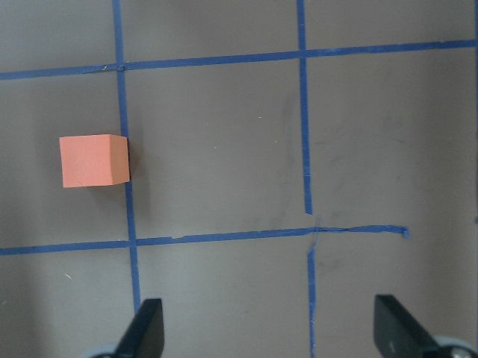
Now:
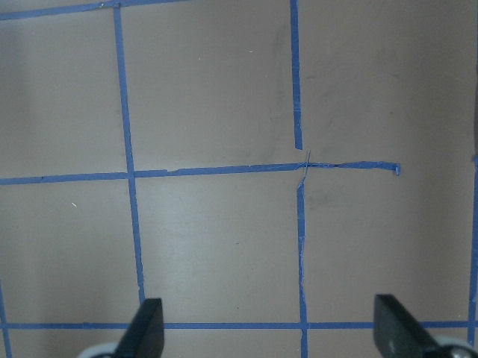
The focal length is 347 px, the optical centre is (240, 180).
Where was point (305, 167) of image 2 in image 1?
[316, 232]
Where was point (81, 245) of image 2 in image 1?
[76, 319]
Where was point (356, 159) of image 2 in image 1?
[366, 224]
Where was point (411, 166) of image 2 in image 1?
[419, 229]
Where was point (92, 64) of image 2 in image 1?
[91, 128]
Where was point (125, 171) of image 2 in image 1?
[127, 239]
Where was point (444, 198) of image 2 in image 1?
[450, 259]
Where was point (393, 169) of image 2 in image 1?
[402, 233]
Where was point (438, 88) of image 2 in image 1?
[442, 154]
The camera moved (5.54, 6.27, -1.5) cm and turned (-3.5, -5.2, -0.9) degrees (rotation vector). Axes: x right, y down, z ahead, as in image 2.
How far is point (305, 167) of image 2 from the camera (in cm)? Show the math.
Same point in image 1: (316, 232)
Lens distortion: small
Corrected for the turn = (316, 232) rotated by (3.5, 5.2, 0.9) degrees = (348, 213)
Disparity in y = 213 − 167 = 46 px
Pixels from centre = 213 − 180 = 33 px
Depth = (focal length × move down − pixels from centre × move ahead) / disparity = (347 × 6.27 − 33 × (-1.5)) / 46 = (2175.69 − (-49.5)) / 46 = 2225.19 / 46 = 48.4 cm
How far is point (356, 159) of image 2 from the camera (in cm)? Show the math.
Same point in image 1: (366, 224)
Lens distortion: small
Corrected for the turn = (366, 224) rotated by (3.5, 5.2, 0.9) degrees = (401, 206)
Disparity in y = 206 − 159 = 47 px
Pixels from centre = 206 − 180 = 26 px
Depth = (focal length × move down − pixels from centre × move ahead) / disparity = (347 × 6.27 − 26 × (-1.5)) / 47 = (2175.69 − (-39)) / 47 = 2214.69 / 47 = 47.1 cm
